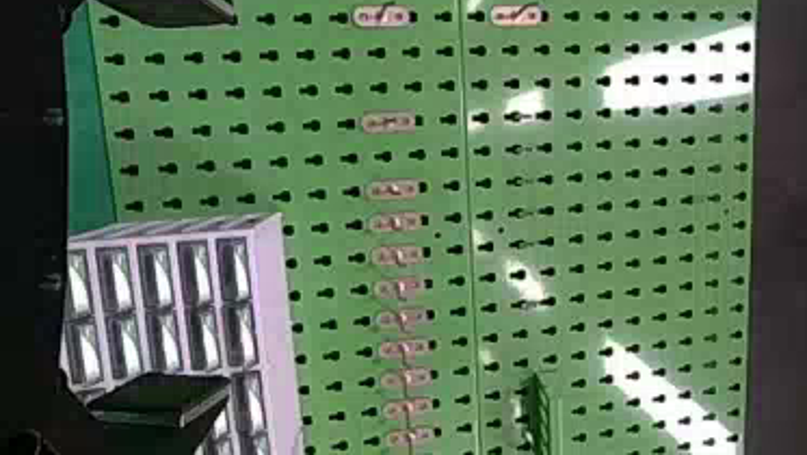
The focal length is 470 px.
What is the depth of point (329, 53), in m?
0.662
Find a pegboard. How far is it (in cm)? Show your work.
Position in the image: (574, 152)
Edge pixels: (115, 195), (749, 195)
Apparent size = 749 - 115 = 634 px
Physical size ≈ 98.7 cm
Distance = focal length * physical size / apparent size = 470 * 98.7 / 634 = 73.2 cm
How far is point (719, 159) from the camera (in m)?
0.778
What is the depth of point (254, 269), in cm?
53.2
